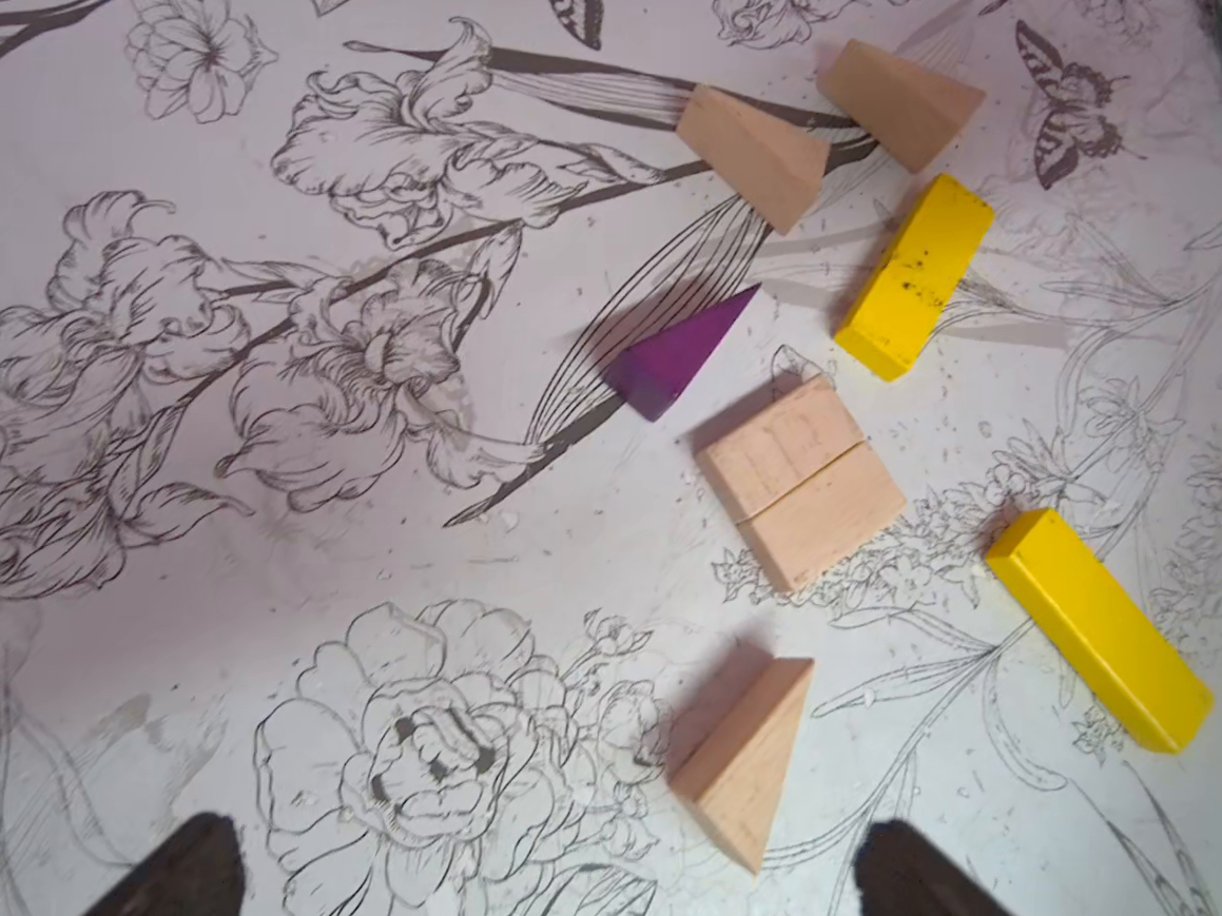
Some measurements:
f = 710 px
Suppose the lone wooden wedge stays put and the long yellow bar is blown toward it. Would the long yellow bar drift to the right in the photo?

no

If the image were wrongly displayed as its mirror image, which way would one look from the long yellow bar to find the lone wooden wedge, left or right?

right

